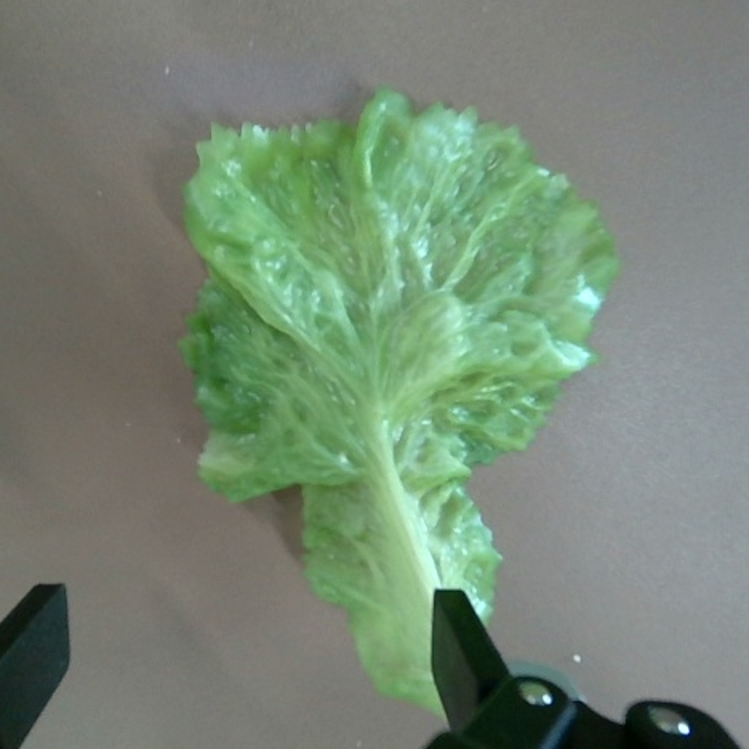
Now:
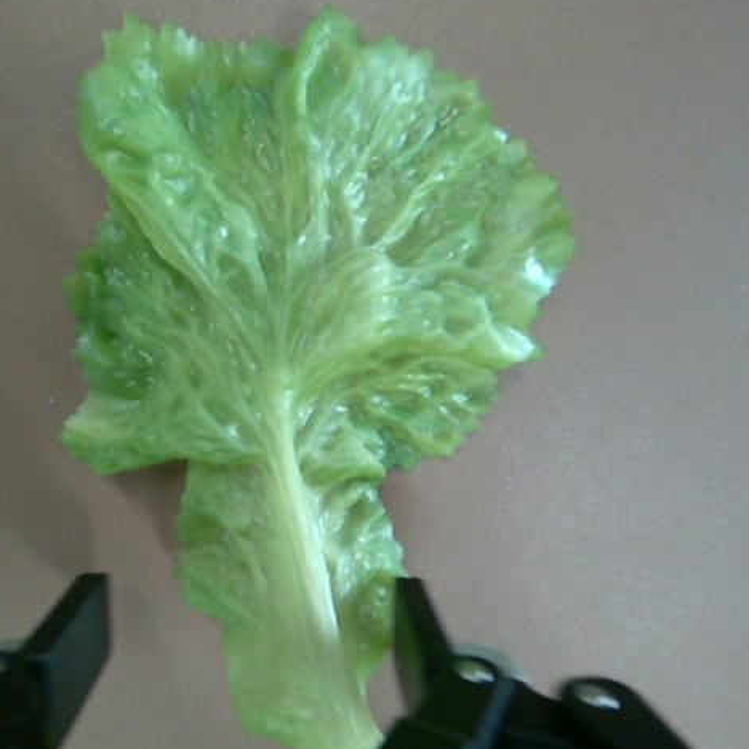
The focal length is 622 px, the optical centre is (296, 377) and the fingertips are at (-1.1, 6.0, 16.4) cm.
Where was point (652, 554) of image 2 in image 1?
[714, 513]
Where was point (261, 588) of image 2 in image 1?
[380, 581]
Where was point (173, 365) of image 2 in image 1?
[279, 402]
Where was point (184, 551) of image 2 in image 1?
[310, 555]
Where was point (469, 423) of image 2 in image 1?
[538, 419]
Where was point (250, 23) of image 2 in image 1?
[310, 100]
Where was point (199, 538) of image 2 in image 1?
[322, 544]
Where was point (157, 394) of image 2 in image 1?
[269, 427]
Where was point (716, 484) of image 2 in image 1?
out of view
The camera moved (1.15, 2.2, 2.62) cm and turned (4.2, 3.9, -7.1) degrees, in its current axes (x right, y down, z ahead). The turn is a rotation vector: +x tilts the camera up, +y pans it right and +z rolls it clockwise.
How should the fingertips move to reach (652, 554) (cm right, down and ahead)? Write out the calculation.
In image 1: (714, 513)
Lens distortion: small
Corrected for the turn = (714, 513) rotated by (-4.2, -3.9, 7.1) degrees = (641, 602)
Disparity in y = 602 - 554 = 48 px
Pixels from centre = 602 - 377 = 225 px
Depth = (focal length × move down - pixels from centre × move ahead) / disparity = (622 × 2.2 - 225 × 2.62) / 48 = (1368.4 - 589.5) / 48 = 778.9 / 48 = 16.2 cm
Right of the camera ≈ 9.4 cm
Down from the camera ≈ 4.7 cm
From the fingertips = (right, down, depth) - fingertips = (9.4, 4.7, 16.2) - (-1.1, 6.0, 16.4) = (10.5, -1.3, -0.2) cm
Between the fingers? no
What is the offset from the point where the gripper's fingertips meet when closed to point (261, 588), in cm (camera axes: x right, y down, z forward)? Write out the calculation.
In image 1: (380, 581)
Lens distortion: small
Corrected for the turn = (380, 581) rotated by (-4.2, -3.9, 7.1) degrees = (310, 638)
Disparity in y = 638 - 588 = 50 px
Pixels from centre = 638 - 377 = 261 px
Depth = (focal length × move down - pixels from centre × move ahead) / disparity = (622 × 2.2 - 261 × 2.62) / 50 = (1368.4 - 683.82) / 50 = 684.58 / 50 = 13.7 cm
Right of the camera = (x - centre x) × depth / focal length = (261 - 296) × 13.7 / 622 = -0.8 cm
Down from the camera = (y - centre y) × depth / focal length = (588 - 377) × 13.7 / 622 = 4.6 cm
From the fingertips = (right, down, depth) - fingertips = (-0.8, 4.6, 13.7) - (-1.1, 6.0, 16.4) = (0.3, -1.4, -2.7) cm
Between the fingers? maybe
